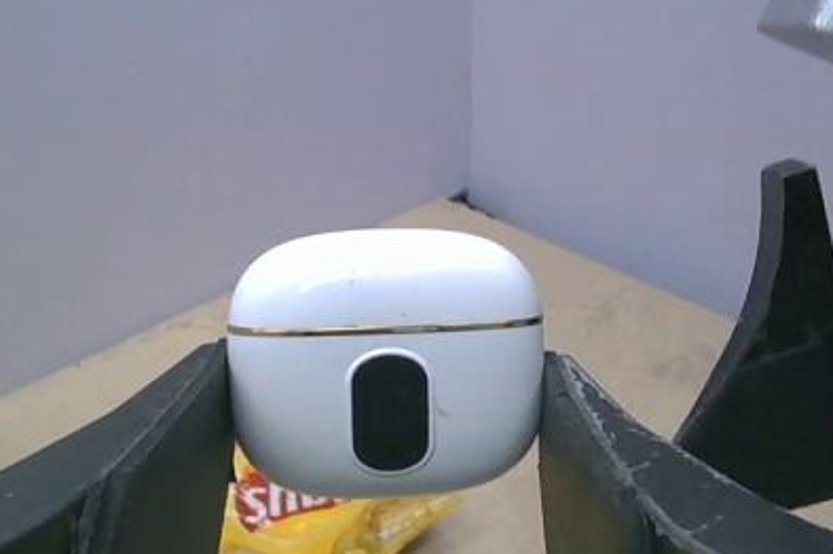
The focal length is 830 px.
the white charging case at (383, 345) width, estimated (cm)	5.1
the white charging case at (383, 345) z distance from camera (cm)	13.0
